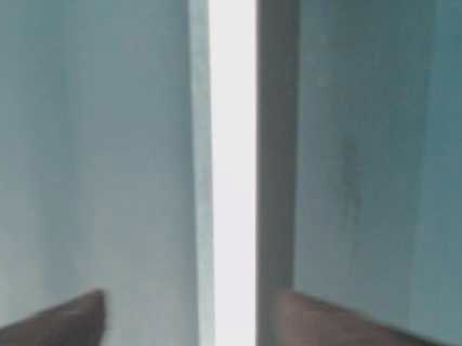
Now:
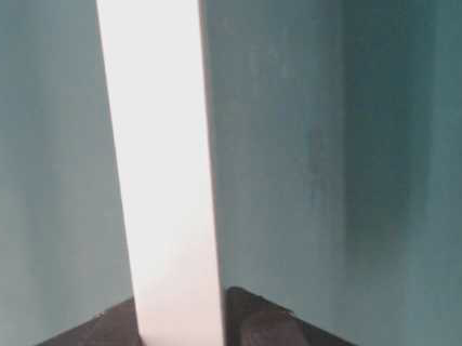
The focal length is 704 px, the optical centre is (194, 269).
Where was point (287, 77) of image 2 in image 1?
[320, 95]
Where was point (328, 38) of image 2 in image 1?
[365, 56]
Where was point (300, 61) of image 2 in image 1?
[334, 78]
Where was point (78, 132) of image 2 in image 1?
[99, 143]
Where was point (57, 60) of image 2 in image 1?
[83, 67]
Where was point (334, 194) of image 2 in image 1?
[364, 219]
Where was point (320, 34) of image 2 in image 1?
[357, 51]
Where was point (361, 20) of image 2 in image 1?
[400, 39]
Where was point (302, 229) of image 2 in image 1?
[328, 256]
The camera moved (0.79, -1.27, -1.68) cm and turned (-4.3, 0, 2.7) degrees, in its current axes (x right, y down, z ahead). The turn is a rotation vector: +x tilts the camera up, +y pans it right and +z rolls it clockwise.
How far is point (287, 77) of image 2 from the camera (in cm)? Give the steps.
Match in image 1: (320, 95)
Lens distortion: small
Without the rotation = (320, 95) rotated by (4.3, 0, -2.7) degrees = (313, 32)
Disparity in y = 32 - 77 = -45 px
Pixels from centre = 32 - 269 = -237 px
Depth = (focal length · move down - pixels from centre · move ahead) / disparity = (704 · (-1.27) - (-237) · (-1.68)) / (-45) = (-894.08 - 398.16) / (-45) = -1292.24 / (-45) = 28.7 cm
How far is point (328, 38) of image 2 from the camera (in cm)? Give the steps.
Match in image 1: (365, 56)
Lens distortion: small
Without the rotation = (365, 56) rotated by (4.3, 0, -2.7) degrees = (358, -11)
Disparity in y = -11 - 38 = -49 px
Pixels from centre = -11 - 269 = -280 px
Depth = (focal length · move down - pixels from centre · move ahead) / disparity = (704 · (-1.27) - (-280) · (-1.68)) / (-49) = (-894.08 - 470.4) / (-49) = -1364.48 / (-49) = 27.8 cm
